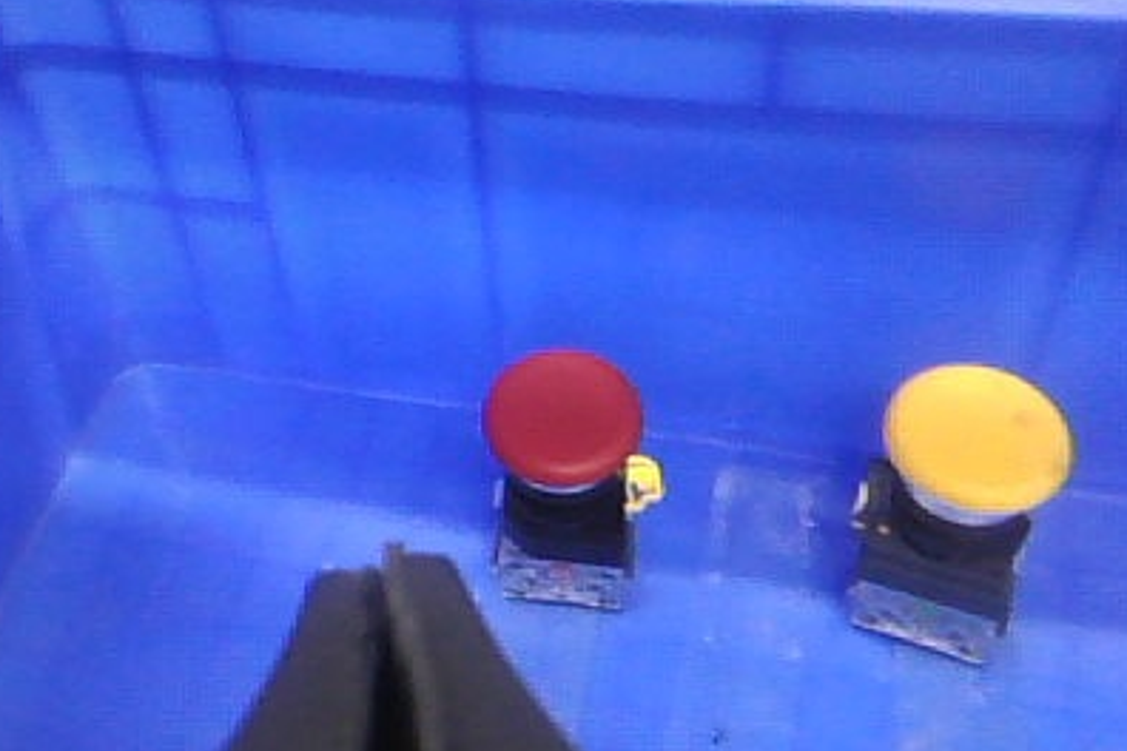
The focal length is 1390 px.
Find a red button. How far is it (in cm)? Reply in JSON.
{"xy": [559, 416], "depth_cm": 32.0}
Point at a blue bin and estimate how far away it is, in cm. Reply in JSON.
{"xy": [92, 311], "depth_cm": 41.1}
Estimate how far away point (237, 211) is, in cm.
37.5
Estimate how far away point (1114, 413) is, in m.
0.34
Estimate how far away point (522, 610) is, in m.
0.37
